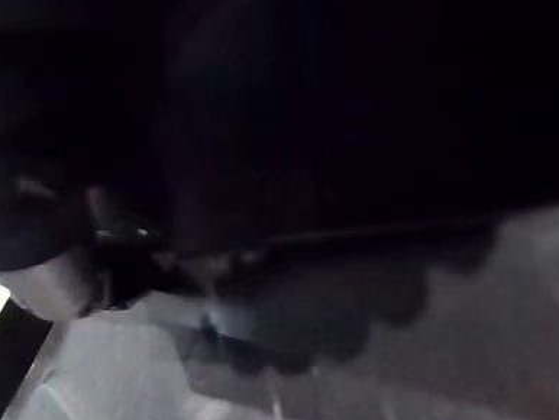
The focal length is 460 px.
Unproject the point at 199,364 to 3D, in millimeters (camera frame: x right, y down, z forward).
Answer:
(-20, 38, 108)

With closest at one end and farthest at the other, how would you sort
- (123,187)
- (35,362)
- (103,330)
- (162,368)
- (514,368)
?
(514,368) < (123,187) < (162,368) < (103,330) < (35,362)

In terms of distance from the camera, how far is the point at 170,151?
95mm

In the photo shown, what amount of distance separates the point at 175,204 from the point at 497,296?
63 millimetres

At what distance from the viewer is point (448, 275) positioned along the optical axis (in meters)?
0.075

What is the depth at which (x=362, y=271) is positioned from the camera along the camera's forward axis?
8.6 centimetres

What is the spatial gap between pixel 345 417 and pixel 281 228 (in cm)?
4.1

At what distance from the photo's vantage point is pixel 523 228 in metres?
0.070

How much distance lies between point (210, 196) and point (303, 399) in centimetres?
4.7

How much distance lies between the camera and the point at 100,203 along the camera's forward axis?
0.307ft

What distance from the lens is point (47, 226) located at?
76 mm

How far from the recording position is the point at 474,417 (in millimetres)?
66

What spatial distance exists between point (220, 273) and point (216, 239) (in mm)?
14

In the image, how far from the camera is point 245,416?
89 mm

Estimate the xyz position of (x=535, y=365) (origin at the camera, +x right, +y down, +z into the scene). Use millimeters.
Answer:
(34, 21, 63)

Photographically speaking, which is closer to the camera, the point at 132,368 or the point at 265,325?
the point at 265,325

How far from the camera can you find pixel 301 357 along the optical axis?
0.283 feet

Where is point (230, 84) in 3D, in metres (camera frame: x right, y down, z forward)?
(-0.009, -0.023, 0.090)

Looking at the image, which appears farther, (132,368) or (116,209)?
(132,368)

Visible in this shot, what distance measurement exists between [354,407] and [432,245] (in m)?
0.030

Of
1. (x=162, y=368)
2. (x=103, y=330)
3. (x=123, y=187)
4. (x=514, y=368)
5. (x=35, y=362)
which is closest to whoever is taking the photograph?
(x=514, y=368)
